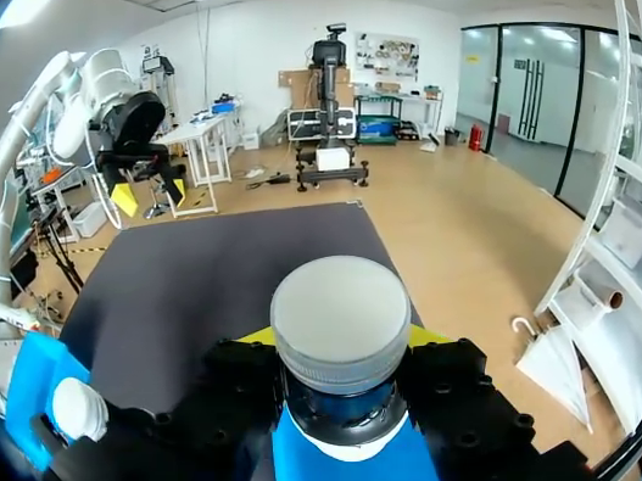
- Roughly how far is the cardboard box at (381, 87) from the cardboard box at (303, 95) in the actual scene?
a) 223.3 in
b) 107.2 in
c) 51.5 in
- c)
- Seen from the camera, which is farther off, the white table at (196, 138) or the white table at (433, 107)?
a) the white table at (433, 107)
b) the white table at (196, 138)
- a)
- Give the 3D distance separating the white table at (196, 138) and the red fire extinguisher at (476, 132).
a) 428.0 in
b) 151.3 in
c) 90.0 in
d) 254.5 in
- b)
